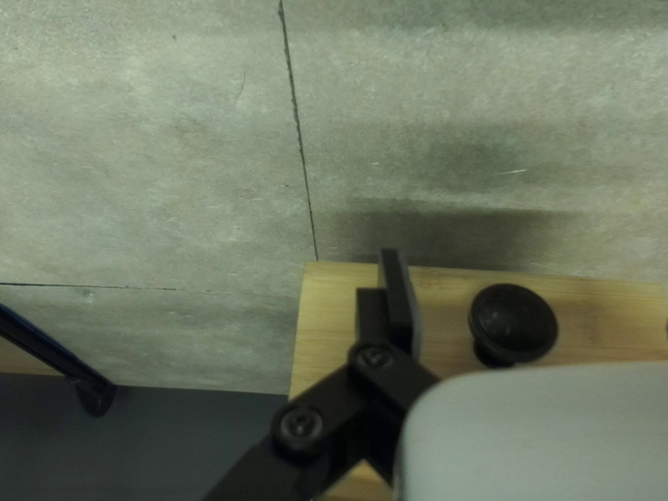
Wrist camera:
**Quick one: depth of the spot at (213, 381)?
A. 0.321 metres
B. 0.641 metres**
B

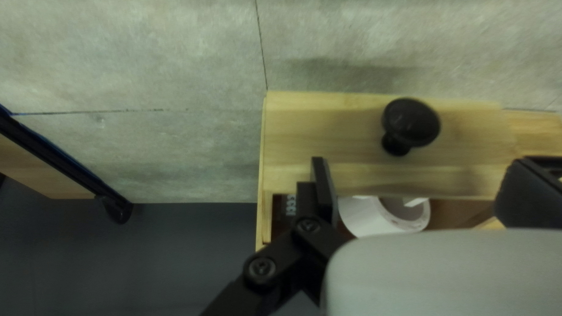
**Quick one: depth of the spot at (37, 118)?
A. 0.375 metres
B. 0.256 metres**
A

